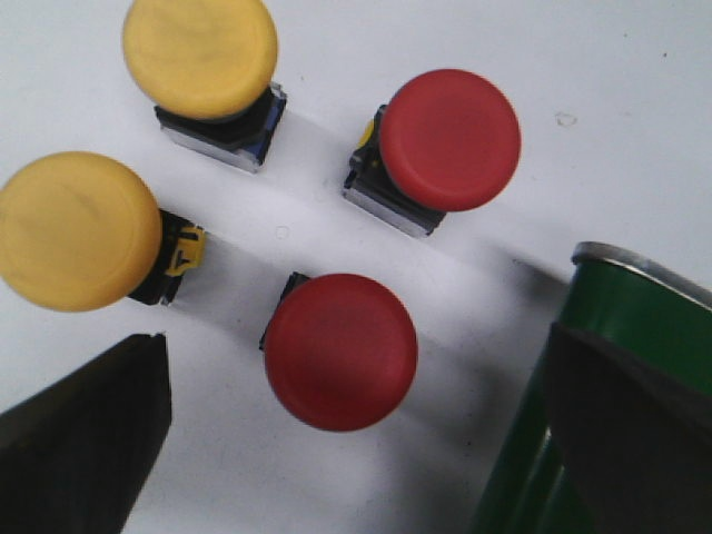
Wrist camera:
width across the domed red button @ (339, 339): 4 cm
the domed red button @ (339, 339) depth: 13 cm
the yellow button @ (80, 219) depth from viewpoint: 13 cm
